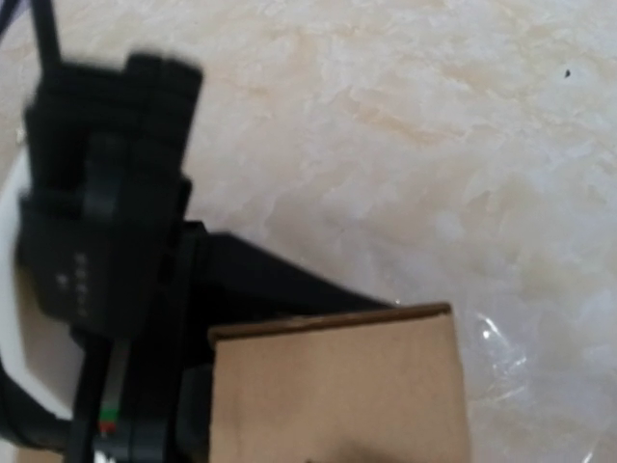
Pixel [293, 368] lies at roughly 4 inches from the camera.
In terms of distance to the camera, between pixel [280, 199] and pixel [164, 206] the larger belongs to pixel [280, 199].
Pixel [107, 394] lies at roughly 5 inches from the camera.
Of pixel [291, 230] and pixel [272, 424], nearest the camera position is pixel [272, 424].
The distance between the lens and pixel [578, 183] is 9 inches.
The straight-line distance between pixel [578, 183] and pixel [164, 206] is 9 inches.
